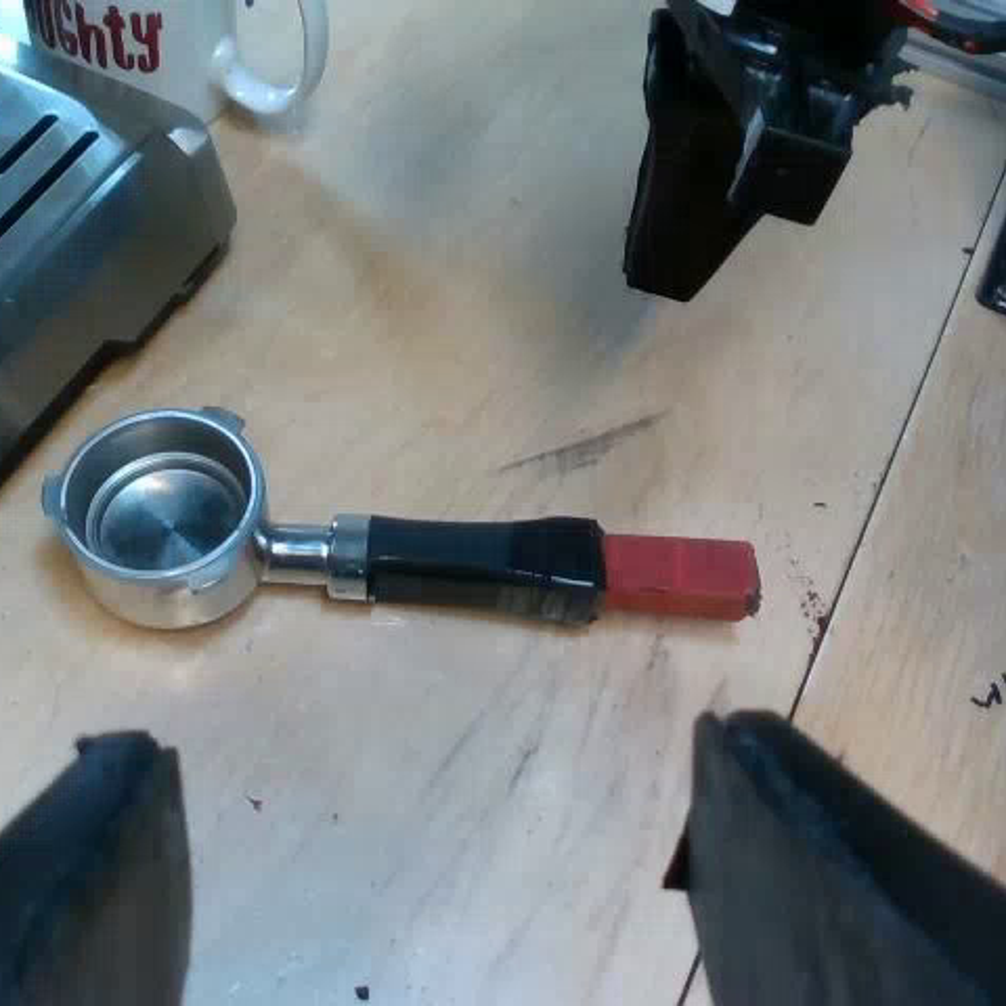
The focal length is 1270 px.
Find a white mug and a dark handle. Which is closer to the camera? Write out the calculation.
White mug: at (166, 47), depth ≈ 46.7 cm
Dark handle: at (529, 566), depth ≈ 37.3 cm
Depths: 37.3 < 46.7
Answer: dark handle
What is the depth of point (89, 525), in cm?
37.0
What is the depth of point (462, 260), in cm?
48.1
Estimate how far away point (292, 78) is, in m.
0.534
